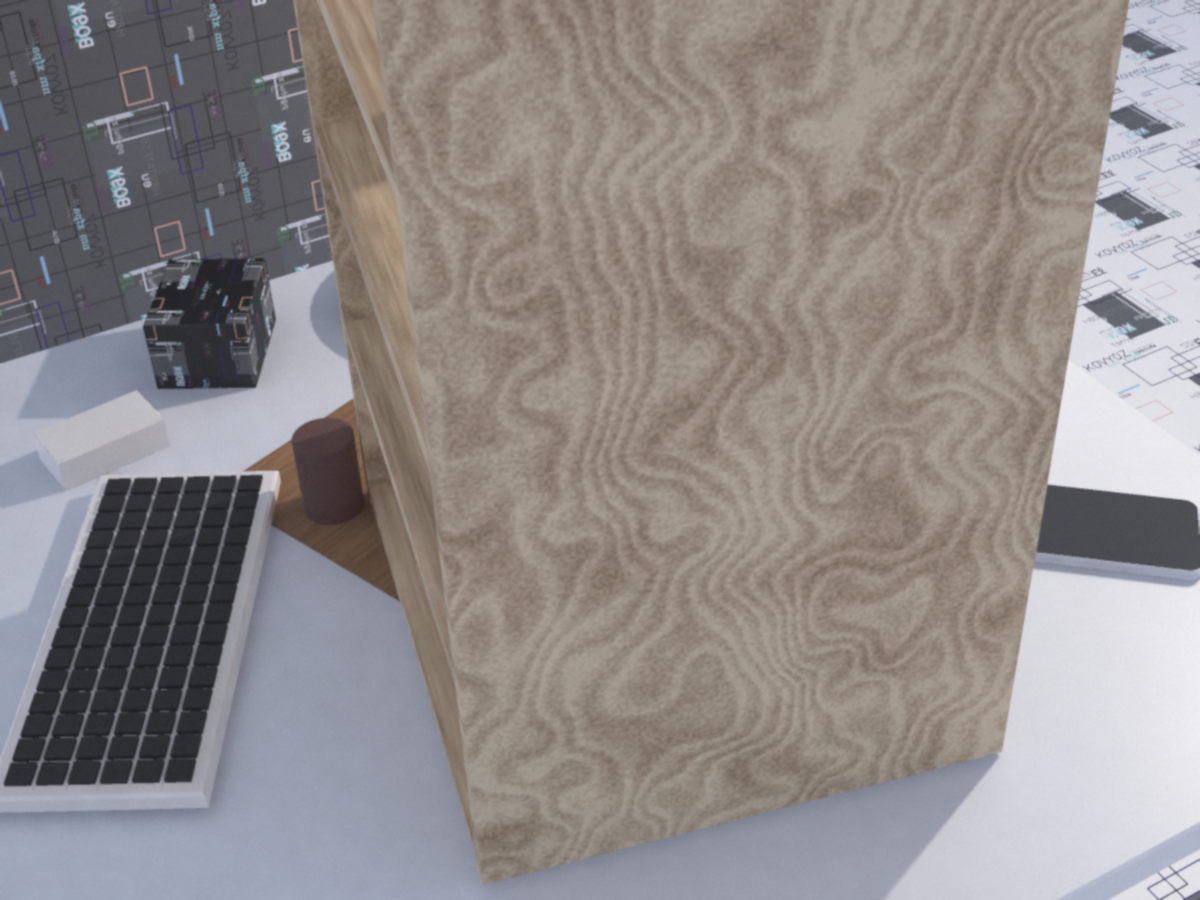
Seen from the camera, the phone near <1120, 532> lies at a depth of 1.173 metres.
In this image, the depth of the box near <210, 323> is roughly 1.312 metres.
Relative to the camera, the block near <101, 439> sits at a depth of 1.261 metres.
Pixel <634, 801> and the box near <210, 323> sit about 0.555 metres from each other.
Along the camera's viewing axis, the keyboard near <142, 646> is 1.106 metres out.
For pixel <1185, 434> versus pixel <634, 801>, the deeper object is pixel <1185, 434>.
